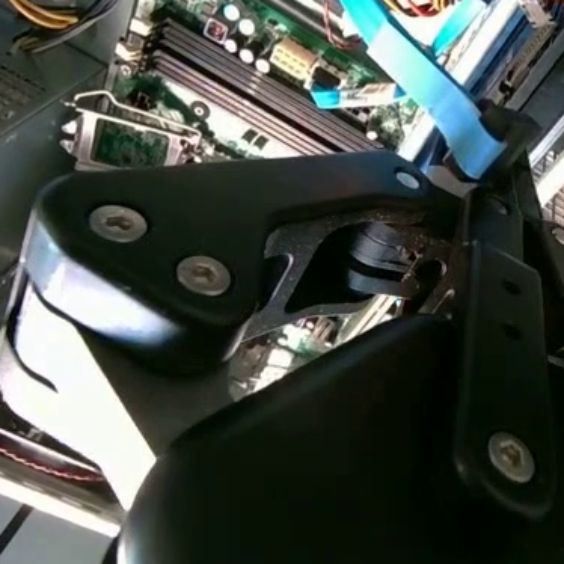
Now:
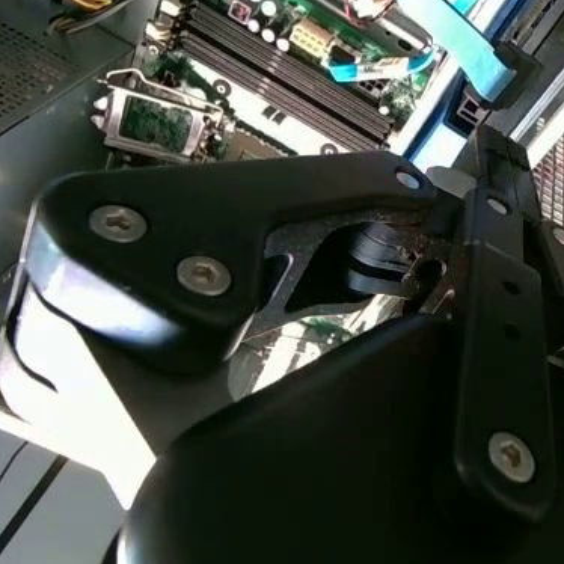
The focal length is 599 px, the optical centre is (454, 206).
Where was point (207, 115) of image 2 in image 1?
[184, 138]
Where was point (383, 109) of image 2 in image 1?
[371, 134]
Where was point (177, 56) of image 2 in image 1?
[150, 77]
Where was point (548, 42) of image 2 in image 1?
[546, 84]
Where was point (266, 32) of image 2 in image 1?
[244, 52]
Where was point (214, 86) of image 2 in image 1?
[192, 108]
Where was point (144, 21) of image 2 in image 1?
[115, 40]
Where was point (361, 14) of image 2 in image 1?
[346, 33]
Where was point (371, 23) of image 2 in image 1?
[357, 44]
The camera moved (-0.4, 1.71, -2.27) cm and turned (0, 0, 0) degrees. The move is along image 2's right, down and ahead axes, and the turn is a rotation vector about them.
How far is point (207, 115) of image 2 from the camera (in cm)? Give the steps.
Match in image 1: (184, 138)
Lens distortion: small
Without the rotation = (184, 138) rotated by (0, 0, 0) degrees = (184, 138)
Shift in x = 184 - 207 = -23 px
Pixels from centre = 184 - 454 = -270 px
Depth = (focal length × move right - pixels from centre × move ahead) / shift = (599 × (-0.4) - (-270) × (-2.27)) / (-23) = (-239.6 - 612.9) / (-23) = -852.5 / (-23) = 37.1 cm
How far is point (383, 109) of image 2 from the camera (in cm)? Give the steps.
Match in image 1: (371, 134)
Lens distortion: small
Without the rotation = (371, 134) rotated by (0, 0, 0) degrees = (371, 134)
Shift in y = 134 - 109 = 25 px
Pixels from centre = 134 - 206 = -72 px
Depth = (focal length × move down - pixels from centre × move ahead) / shift = (599 × 1.71 - (-72) × (-2.27)) / 25 = (1024.29 - 163.44) / 25 = 860.85 / 25 = 34.4 cm
